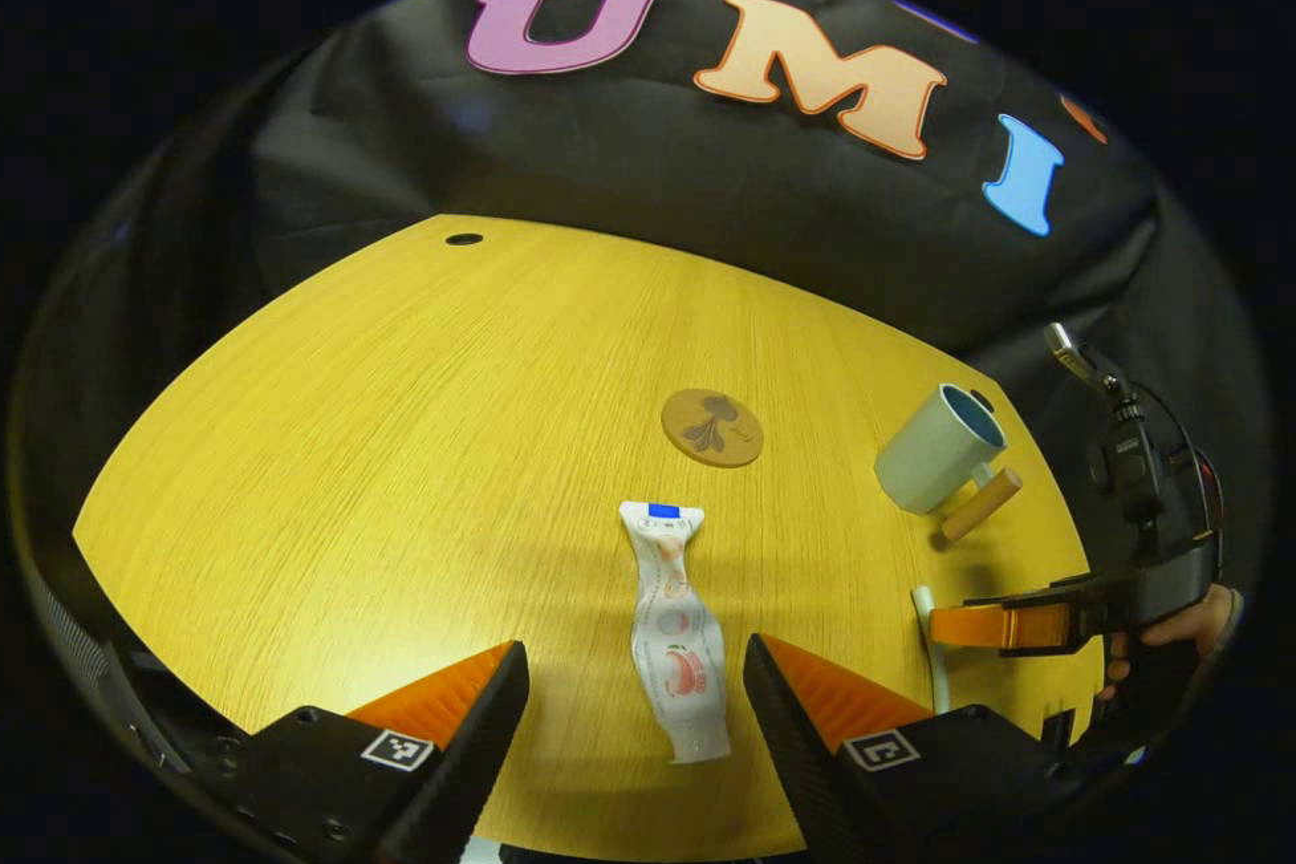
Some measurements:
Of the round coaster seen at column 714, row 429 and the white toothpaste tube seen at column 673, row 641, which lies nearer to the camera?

The white toothpaste tube is in front.

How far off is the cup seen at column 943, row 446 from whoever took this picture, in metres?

Around 0.244 m.

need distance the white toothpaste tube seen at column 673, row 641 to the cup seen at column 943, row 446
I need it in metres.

Straight line: 0.235 m.

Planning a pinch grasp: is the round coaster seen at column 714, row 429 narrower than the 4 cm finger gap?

No.

